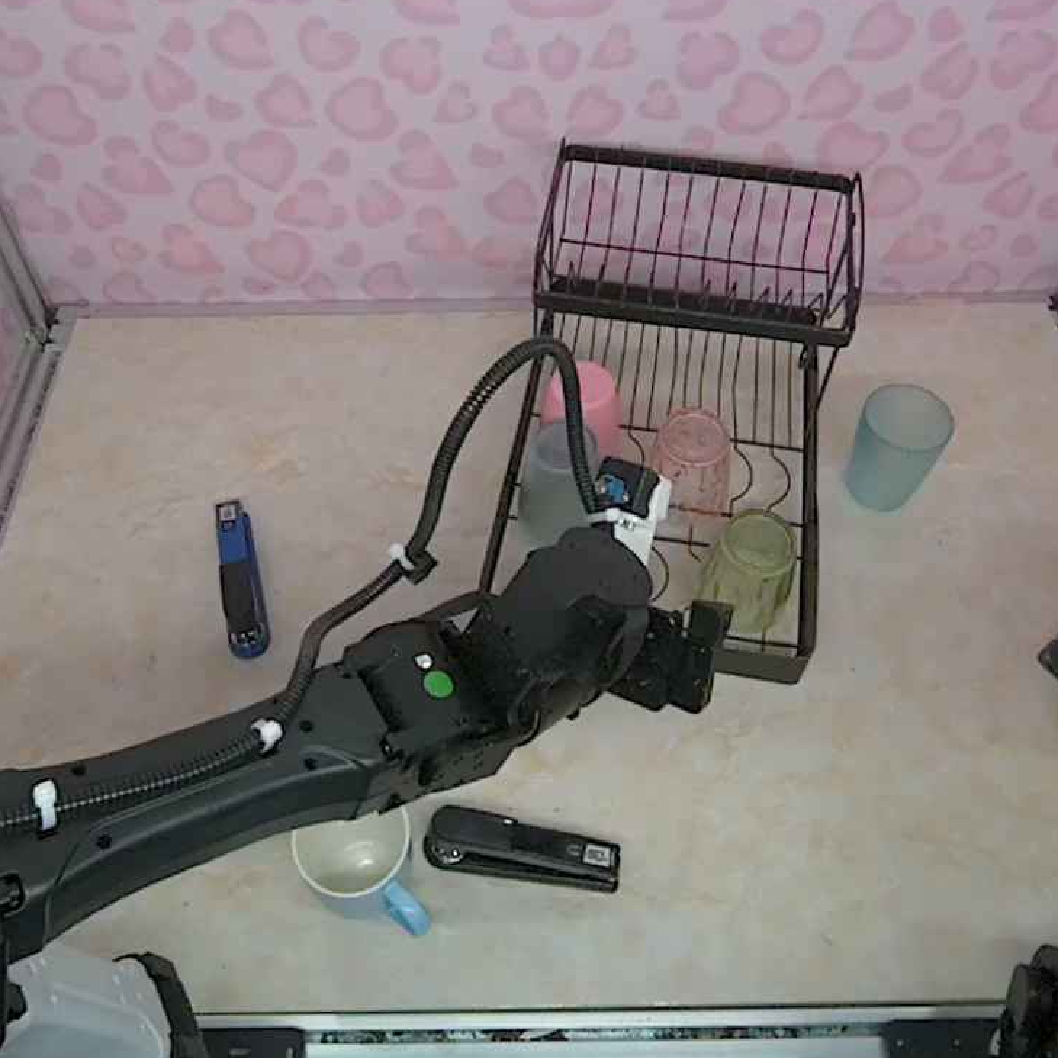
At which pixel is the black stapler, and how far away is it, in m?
(459, 836), 0.806 m
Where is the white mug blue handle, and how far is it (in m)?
(353, 870), 0.839 m
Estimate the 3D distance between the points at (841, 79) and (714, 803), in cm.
68.0
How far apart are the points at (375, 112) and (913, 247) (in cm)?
61.2
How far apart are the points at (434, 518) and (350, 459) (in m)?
0.513
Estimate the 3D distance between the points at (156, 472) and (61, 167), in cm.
33.1
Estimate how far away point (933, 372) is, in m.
1.186
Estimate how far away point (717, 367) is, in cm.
114.0
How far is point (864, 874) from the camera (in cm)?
84.3
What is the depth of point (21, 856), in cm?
42.6
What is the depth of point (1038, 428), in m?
1.126
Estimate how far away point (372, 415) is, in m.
1.137
